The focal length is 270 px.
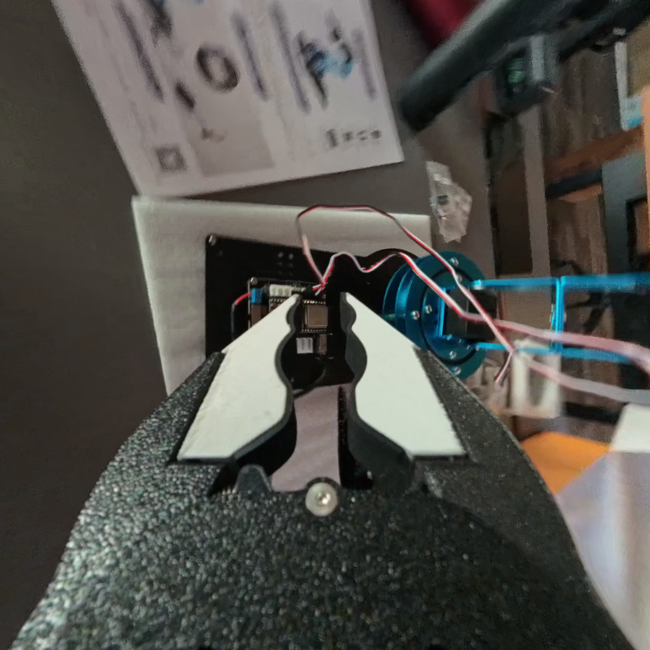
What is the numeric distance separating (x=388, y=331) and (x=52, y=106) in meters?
0.265

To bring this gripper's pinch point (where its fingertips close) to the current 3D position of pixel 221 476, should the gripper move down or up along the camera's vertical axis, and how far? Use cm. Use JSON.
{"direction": "down", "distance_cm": 4.8}

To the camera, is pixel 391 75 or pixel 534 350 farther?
pixel 391 75

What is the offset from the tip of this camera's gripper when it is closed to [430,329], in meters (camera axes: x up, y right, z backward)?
(-0.019, 0.091, -0.083)

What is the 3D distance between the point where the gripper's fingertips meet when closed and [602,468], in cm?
54.3

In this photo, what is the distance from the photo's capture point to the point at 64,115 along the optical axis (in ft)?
0.606

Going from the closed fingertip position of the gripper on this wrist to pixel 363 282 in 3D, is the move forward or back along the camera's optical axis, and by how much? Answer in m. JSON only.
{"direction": "forward", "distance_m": 0.136}

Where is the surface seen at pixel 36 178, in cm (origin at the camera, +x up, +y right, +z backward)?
(9.5, -18.8, -17.8)

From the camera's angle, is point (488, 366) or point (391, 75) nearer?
point (391, 75)

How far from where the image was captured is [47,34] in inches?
7.10

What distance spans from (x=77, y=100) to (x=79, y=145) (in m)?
0.030

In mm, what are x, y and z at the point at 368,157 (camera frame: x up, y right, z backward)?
(190, 50, -309)

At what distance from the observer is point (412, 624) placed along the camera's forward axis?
1.50 inches

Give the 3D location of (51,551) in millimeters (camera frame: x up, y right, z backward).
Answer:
(-147, -177, -176)

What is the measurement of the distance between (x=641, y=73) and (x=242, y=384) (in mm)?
4659

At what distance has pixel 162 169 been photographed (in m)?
0.212

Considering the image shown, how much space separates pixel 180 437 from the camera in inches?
2.64

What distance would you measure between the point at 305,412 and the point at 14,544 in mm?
203

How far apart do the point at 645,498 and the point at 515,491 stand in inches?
24.60

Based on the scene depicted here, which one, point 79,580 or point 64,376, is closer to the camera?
point 79,580

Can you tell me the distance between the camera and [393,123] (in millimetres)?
328

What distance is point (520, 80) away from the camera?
403 millimetres

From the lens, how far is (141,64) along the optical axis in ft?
0.673

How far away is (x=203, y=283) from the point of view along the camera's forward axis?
0.729 ft

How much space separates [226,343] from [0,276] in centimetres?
14.0

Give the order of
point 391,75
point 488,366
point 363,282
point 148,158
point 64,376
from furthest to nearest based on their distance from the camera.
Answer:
point 488,366, point 391,75, point 363,282, point 148,158, point 64,376

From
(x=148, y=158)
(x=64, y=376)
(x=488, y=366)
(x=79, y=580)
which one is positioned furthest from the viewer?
(x=488, y=366)
